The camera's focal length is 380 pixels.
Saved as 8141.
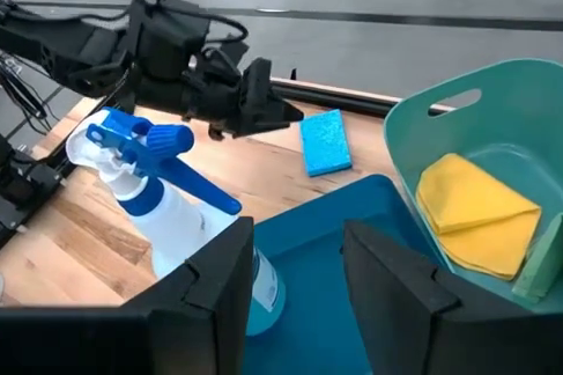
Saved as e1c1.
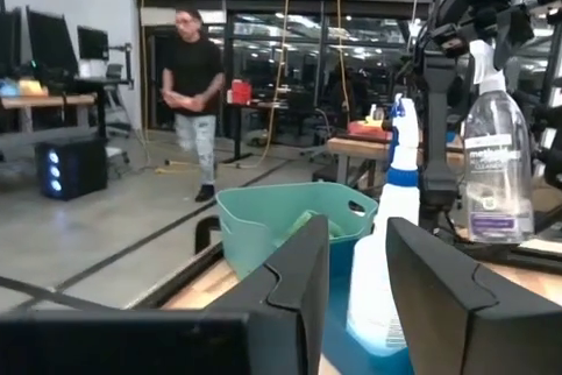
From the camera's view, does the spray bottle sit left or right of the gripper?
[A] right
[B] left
A
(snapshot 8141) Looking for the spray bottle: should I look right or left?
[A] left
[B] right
A
